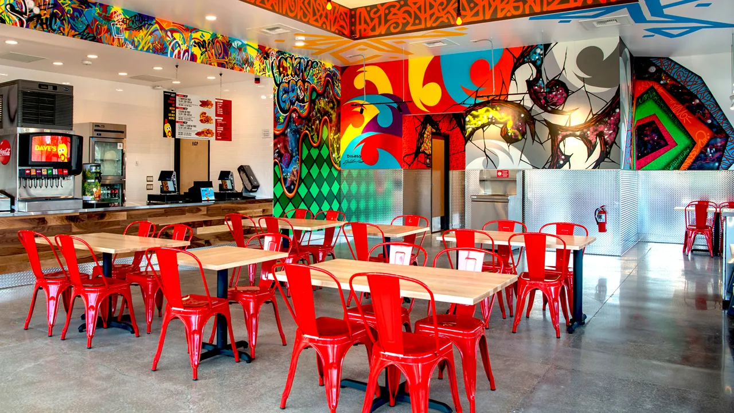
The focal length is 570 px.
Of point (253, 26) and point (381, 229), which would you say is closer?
point (381, 229)

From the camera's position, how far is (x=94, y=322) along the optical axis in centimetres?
466

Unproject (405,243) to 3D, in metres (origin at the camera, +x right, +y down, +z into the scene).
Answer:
(0.29, 0.28, 4.37)

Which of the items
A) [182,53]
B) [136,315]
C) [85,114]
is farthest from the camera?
[85,114]

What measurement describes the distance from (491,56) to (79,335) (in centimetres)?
795

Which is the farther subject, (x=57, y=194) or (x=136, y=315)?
(x=57, y=194)

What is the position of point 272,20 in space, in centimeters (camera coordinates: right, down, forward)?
(-136, -267, 826)

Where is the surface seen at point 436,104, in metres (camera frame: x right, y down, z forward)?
(1.33, -1.95, 10.91)

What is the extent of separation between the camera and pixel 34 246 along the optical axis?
188 inches

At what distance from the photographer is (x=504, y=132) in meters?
10.3

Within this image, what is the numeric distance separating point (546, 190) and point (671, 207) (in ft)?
9.64

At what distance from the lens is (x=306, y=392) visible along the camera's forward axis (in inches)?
145

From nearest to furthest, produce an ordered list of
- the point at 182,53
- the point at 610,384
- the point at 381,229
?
the point at 610,384 < the point at 381,229 < the point at 182,53

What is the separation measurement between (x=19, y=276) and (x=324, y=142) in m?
6.33

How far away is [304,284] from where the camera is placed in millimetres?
3273

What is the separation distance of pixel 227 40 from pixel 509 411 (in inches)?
297

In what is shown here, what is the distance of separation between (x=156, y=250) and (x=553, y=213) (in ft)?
25.7

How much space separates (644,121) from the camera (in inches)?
445

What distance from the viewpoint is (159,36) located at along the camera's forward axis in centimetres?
799

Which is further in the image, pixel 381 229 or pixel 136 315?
pixel 381 229

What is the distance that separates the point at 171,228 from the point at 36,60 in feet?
10.5

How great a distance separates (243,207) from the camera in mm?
9469

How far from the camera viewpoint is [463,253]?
442 centimetres
